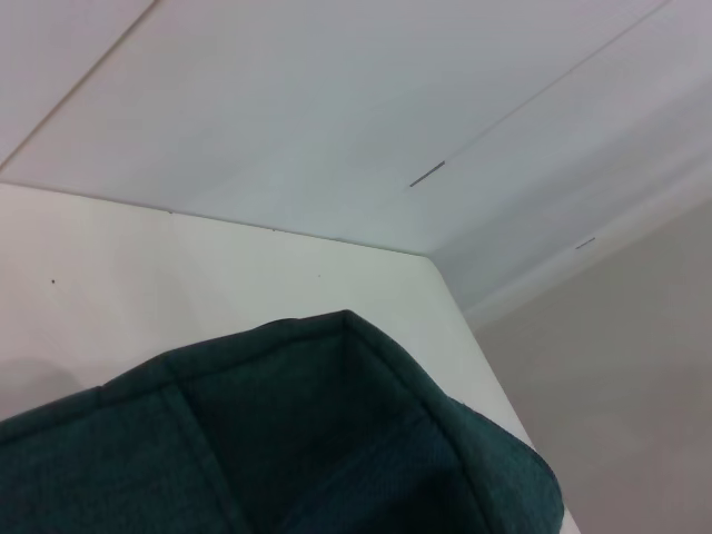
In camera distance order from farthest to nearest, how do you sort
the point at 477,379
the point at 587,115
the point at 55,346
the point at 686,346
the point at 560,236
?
the point at 686,346, the point at 560,236, the point at 477,379, the point at 587,115, the point at 55,346

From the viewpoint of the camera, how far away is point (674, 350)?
1.378 m

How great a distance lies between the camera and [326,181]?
1.919ft

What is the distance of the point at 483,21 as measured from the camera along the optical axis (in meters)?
0.461

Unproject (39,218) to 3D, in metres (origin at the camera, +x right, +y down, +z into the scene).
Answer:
(-0.188, -0.032, 0.416)

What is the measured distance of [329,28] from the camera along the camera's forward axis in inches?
15.87

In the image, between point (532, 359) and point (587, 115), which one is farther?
point (532, 359)

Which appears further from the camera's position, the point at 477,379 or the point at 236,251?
the point at 477,379

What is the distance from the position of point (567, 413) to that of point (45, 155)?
4.299ft

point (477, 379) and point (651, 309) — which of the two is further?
point (651, 309)

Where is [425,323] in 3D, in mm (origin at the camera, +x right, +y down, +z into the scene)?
(91, 63, 807)

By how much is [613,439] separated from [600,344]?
200 mm

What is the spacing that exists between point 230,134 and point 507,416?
0.568 m

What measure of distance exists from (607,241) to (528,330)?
11.87 inches

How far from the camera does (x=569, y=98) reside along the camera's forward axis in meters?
0.634

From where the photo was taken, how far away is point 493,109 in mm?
590

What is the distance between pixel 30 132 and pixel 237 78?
4.73 inches

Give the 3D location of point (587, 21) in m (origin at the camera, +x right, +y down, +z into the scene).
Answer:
(0.180, -0.188, 0.517)

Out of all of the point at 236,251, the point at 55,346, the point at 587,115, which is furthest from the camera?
the point at 587,115

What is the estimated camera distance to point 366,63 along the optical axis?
0.451m

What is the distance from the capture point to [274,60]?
409mm

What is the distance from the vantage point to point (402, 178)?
64.7 centimetres

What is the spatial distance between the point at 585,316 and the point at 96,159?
1235 millimetres
